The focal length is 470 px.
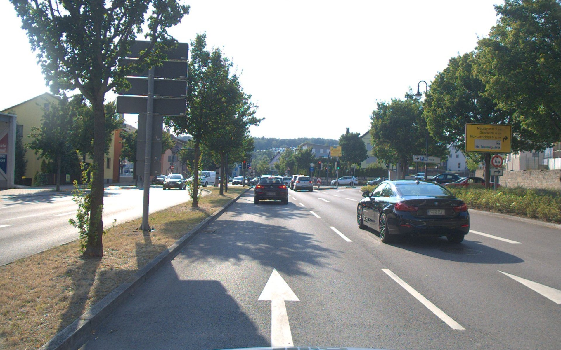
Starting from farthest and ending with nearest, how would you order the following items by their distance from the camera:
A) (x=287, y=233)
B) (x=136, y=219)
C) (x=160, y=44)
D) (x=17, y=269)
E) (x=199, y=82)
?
(x=199, y=82) > (x=136, y=219) > (x=287, y=233) > (x=160, y=44) > (x=17, y=269)

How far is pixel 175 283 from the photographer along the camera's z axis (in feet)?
21.3

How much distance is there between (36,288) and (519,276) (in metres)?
6.67

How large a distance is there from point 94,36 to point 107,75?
95cm

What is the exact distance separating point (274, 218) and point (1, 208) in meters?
12.0

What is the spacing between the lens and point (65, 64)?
7.12 m

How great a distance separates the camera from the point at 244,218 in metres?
16.2

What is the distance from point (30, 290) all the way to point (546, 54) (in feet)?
52.1

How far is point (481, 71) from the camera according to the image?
1839 centimetres

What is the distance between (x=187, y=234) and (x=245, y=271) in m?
3.81

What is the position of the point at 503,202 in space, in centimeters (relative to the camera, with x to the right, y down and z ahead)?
(850, 112, 1840)

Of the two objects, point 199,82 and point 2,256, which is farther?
point 199,82

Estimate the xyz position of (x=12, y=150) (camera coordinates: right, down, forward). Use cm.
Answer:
(-2029, -156, 3507)

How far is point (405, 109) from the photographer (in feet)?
121

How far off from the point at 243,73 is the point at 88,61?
11492 mm

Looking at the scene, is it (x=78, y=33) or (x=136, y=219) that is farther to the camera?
(x=136, y=219)

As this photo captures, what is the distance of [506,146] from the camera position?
2383 cm

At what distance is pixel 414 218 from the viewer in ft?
31.7

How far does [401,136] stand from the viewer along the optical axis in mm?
35868

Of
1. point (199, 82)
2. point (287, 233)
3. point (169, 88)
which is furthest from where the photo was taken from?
point (199, 82)

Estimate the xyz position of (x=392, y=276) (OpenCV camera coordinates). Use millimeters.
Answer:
(1609, 1494, 7059)

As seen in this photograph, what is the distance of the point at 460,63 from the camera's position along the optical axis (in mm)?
25485

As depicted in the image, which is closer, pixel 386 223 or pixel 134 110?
pixel 386 223
